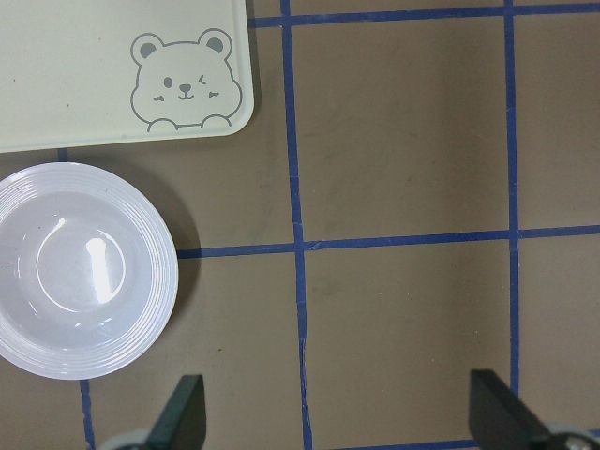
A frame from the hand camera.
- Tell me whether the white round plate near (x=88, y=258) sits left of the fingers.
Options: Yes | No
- Yes
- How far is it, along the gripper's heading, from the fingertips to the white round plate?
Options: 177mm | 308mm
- 308mm
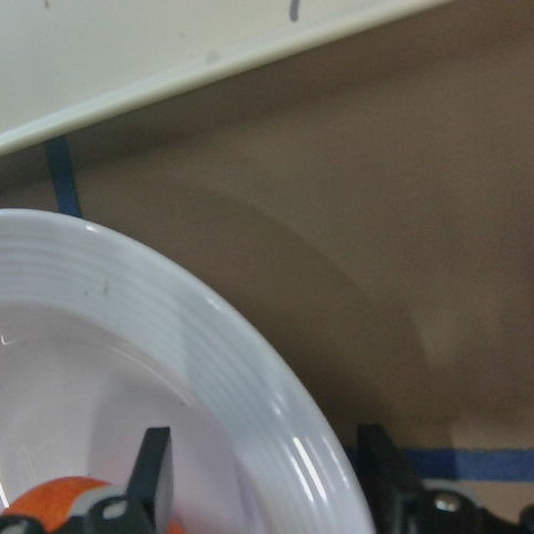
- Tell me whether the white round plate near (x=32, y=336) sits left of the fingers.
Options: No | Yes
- Yes
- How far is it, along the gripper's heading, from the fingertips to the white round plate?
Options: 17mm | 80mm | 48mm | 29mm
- 29mm
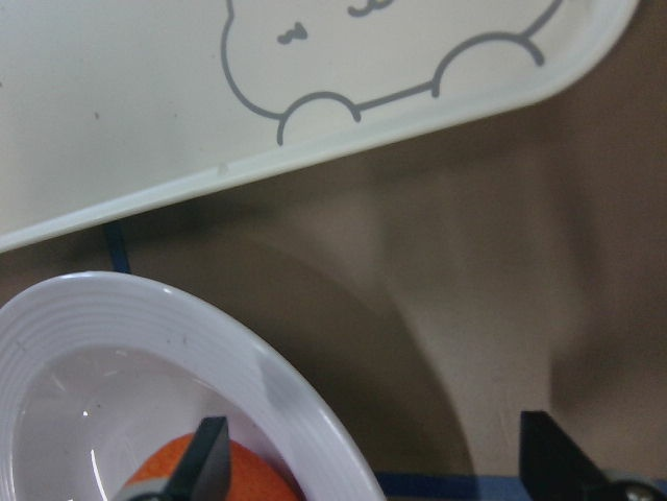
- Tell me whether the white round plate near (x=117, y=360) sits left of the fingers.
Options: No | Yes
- Yes
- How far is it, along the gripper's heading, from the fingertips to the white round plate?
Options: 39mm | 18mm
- 39mm
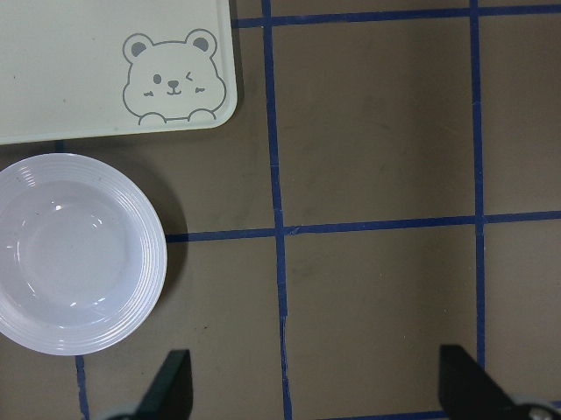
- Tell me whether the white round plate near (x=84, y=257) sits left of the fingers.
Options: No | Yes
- Yes
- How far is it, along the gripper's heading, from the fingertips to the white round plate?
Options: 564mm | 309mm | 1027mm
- 309mm
